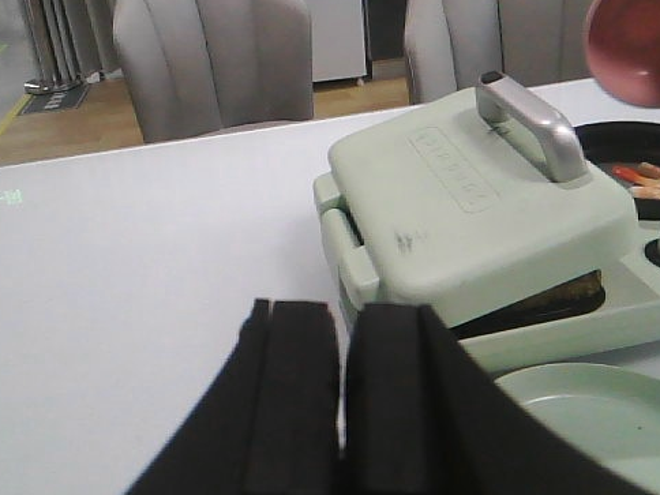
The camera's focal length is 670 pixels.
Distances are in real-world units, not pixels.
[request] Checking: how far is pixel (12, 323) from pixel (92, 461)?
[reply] 20 centimeters
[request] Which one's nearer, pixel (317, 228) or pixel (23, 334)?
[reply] pixel (23, 334)
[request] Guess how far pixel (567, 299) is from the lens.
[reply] 44 centimeters
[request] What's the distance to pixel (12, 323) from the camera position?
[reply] 59 centimeters
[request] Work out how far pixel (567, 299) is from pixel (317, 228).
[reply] 30 centimeters
